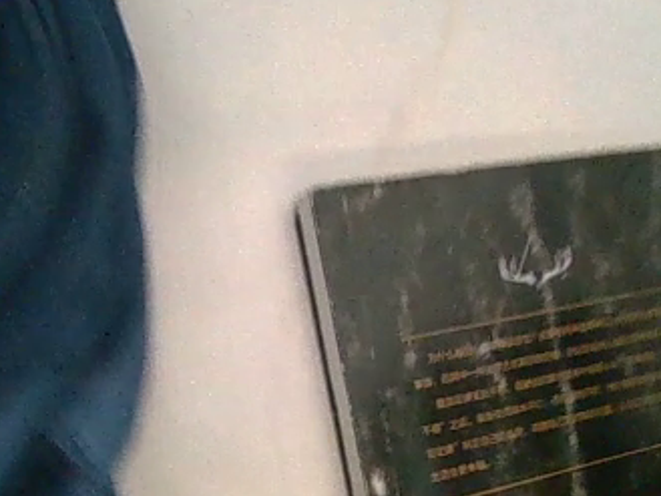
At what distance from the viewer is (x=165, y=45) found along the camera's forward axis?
26.0 centimetres

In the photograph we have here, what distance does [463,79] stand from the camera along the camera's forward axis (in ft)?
0.94

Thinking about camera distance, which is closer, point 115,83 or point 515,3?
point 115,83

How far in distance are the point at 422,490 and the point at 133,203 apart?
0.414 feet

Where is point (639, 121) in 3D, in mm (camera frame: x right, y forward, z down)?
(117, 301, -47)

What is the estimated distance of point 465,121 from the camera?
283 mm

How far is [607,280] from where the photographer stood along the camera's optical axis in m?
0.28

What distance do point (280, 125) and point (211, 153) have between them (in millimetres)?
25

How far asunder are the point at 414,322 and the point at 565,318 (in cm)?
5.4

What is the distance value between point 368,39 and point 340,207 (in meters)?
0.06

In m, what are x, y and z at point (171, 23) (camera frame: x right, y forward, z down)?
(-0.051, 0.262, -0.072)

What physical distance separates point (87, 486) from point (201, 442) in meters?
0.04

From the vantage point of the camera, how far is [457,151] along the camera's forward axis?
279 millimetres

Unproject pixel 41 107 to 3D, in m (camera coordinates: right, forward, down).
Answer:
(-0.085, 0.237, -0.041)

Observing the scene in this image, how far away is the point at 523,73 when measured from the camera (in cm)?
29.2

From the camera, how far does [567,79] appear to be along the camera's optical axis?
297mm

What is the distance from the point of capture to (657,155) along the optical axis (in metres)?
0.29

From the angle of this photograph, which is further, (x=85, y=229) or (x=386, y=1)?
(x=386, y=1)

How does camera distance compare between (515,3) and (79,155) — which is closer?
(79,155)

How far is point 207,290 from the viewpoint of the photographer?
24.8cm
